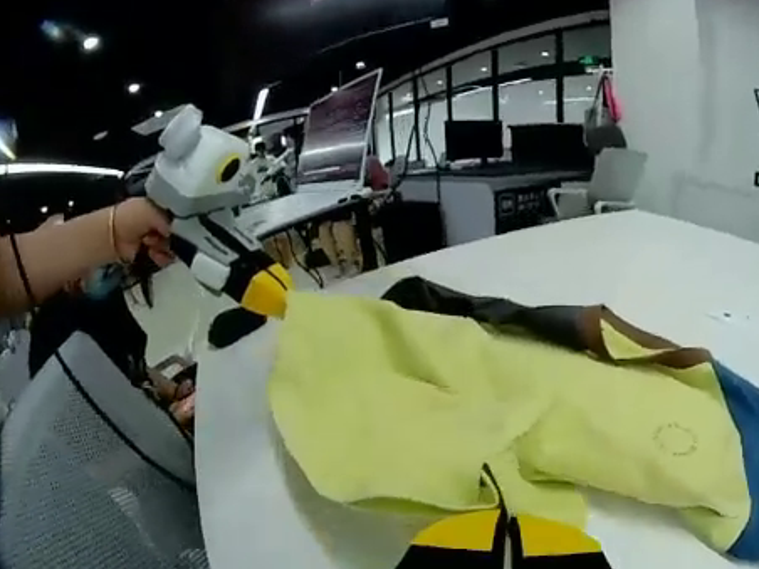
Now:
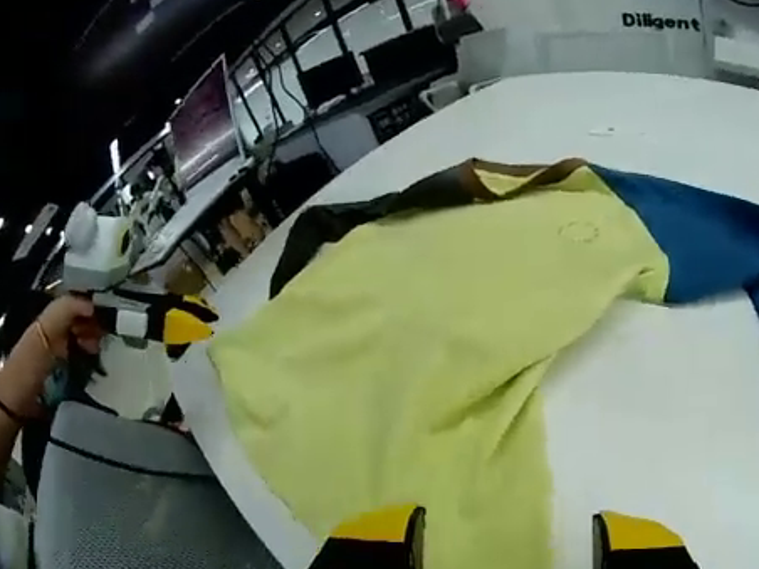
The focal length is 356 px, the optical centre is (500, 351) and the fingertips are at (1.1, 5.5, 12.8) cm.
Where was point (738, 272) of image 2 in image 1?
out of view
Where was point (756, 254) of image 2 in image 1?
out of view
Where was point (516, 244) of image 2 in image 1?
[609, 430]
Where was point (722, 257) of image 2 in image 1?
out of view
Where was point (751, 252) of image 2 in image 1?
out of view
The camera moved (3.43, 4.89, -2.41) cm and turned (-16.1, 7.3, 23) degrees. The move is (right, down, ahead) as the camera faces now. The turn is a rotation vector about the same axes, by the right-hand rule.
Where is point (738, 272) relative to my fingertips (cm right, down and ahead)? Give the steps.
Same point in image 1: out of view, so can't triangulate
Depth by eye ≈ 20.2 cm
Right of the camera ≈ 16.4 cm
Down from the camera ≈ -5.5 cm
From the fingertips = (right, down, depth) − fingertips = (16.4, -5.5, 20.2) − (1.1, 5.5, 12.8) = (15.3, -11.0, 7.4) cm
Is that point where the fingertips would close? no
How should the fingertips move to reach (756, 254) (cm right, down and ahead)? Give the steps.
Same point in image 1: out of view, so can't triangulate
Depth by eye ≈ 20.8 cm
Right of the camera ≈ 19.1 cm
Down from the camera ≈ -7.3 cm
From the fingertips = (right, down, depth) − fingertips = (19.1, -7.3, 20.8) − (1.1, 5.5, 12.8) = (18.0, -12.8, 8.0) cm
Is that point where the fingertips would close? no
